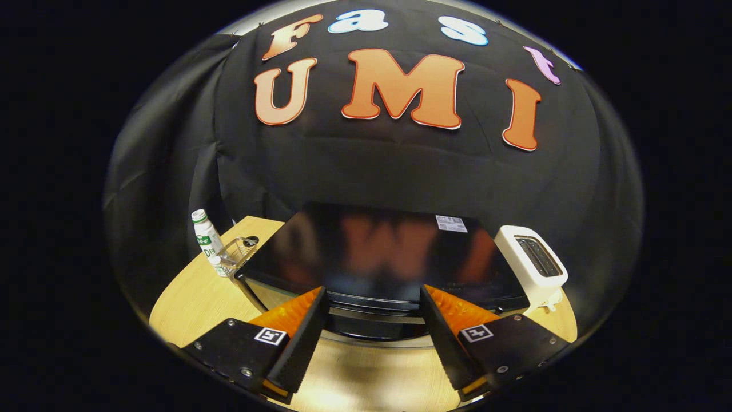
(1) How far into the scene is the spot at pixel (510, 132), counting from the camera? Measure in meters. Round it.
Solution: 0.40 meters from the camera.
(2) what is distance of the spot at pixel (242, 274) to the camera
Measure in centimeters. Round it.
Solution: I'd say 15 centimeters.
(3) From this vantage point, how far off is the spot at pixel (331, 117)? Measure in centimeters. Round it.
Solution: Looks like 50 centimeters.
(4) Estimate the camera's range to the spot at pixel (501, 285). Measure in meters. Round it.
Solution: Roughly 0.15 meters.
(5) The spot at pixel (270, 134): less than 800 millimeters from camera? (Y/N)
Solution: Y
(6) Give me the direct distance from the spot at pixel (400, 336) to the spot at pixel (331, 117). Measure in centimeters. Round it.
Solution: Straight line: 62 centimeters.
